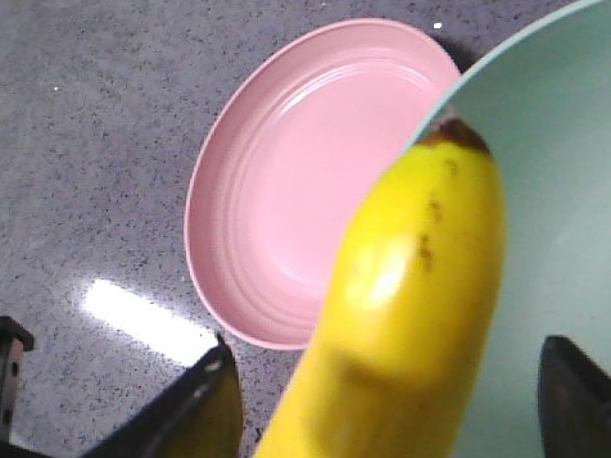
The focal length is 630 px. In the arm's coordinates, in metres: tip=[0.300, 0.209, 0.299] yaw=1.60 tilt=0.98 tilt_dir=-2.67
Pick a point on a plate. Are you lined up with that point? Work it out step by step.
Plate: pixel (333, 107)
Spot straight below the gripper: (414, 395)
Gap right in the picture ≈ -0.127 m
Gap up in the picture ≈ 0.217 m
Picture right, in the arm's axes = (cos(yaw), sin(yaw)) = (cos(1.60), sin(1.60)) = (-0.029, 1.000)
Picture up, in the arm's axes = (-sin(yaw), cos(yaw)) = (-1.000, -0.029)
Move = gap right · picture right + gap up · picture up = -0.127 · (-0.029, 1.000) + 0.217 · (-1.000, -0.029) = (-0.213, -0.133) m
Target = tip + move = (0.300, 0.209) + (-0.213, -0.133) = (0.087, 0.076) m
Length of the move = √((-0.213)² + (-0.133)²) = 0.251 m
Lined up (within 0.02 m)? 0.251 ≥ 0.02, so no
